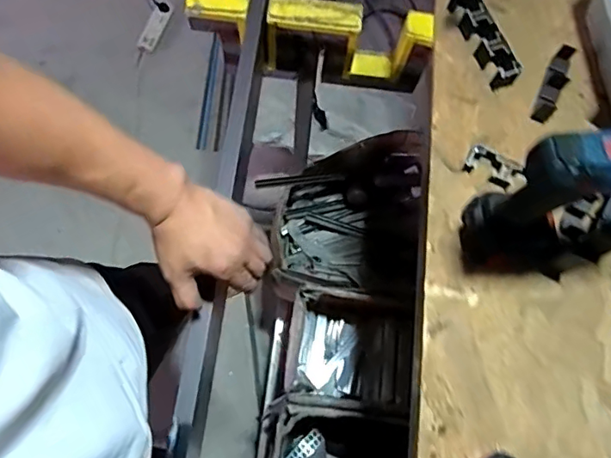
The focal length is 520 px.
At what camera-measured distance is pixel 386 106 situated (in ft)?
4.400

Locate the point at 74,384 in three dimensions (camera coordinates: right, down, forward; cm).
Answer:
(-16.2, 10.9, 36.5)

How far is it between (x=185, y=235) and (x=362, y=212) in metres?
0.732

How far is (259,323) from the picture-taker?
149.2 cm

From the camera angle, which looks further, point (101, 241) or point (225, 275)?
point (101, 241)

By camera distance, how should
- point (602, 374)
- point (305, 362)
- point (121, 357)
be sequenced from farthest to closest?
point (305, 362) > point (602, 374) > point (121, 357)

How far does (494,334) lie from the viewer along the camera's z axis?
56.0cm

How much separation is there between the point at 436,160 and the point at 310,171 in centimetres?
50.3

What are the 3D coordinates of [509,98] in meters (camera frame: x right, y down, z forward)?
(0.258, -0.166, 0.653)

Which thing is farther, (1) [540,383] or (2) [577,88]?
(2) [577,88]

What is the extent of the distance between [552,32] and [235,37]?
1.392 ft

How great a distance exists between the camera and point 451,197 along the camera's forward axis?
1.978 feet

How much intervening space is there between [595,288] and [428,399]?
22.8 centimetres

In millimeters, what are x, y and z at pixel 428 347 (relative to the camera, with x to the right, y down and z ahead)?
(131, 126, 553)

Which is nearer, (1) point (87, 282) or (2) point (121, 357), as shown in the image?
(2) point (121, 357)

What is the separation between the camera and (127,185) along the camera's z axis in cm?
44.8

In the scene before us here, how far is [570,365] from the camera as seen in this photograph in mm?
553

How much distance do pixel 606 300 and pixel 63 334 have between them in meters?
0.545

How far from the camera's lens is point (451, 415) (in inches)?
20.84

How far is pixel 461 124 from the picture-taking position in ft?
2.068

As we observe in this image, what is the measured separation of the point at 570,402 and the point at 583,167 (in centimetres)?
28.4

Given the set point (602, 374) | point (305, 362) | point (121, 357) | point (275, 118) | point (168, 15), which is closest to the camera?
point (121, 357)

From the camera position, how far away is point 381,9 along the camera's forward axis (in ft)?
5.776
